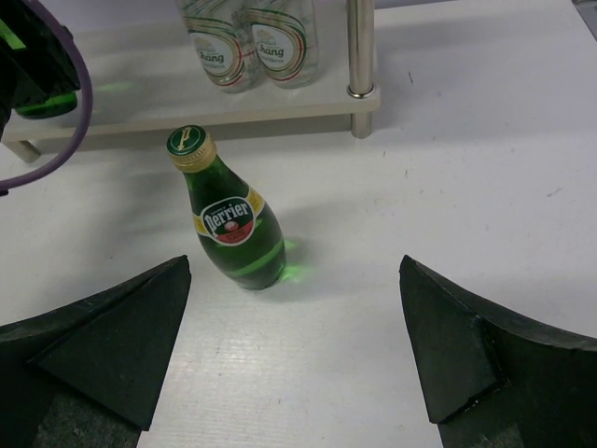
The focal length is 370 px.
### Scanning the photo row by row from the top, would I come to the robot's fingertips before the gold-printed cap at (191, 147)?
nope

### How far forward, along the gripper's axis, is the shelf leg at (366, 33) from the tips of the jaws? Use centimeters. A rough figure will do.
about 26 cm

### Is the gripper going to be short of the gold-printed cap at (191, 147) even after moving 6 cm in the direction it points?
yep

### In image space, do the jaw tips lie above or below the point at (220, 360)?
above

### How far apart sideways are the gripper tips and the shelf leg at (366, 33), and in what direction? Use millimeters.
right by 57 mm

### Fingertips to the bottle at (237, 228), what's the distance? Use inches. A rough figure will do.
about 5 in

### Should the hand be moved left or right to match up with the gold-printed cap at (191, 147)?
left

